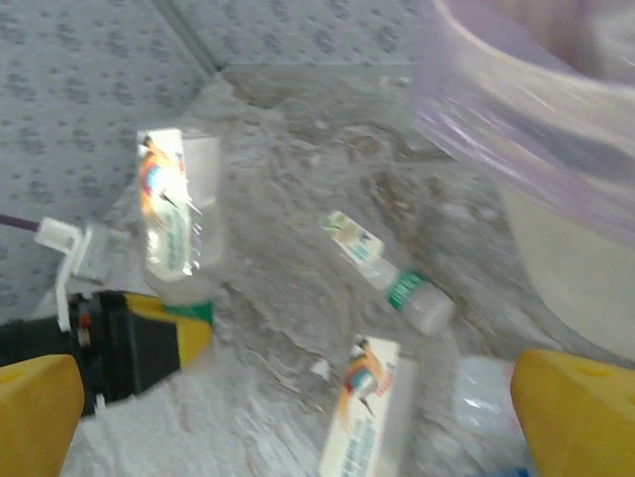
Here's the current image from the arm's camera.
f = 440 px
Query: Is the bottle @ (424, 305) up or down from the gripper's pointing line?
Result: down
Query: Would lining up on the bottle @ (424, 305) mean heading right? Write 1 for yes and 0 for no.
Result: 1
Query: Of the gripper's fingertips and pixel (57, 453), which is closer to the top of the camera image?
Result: the gripper's fingertips
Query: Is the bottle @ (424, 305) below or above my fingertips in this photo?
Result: above
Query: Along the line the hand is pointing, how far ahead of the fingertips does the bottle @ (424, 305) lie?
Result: ~240 mm
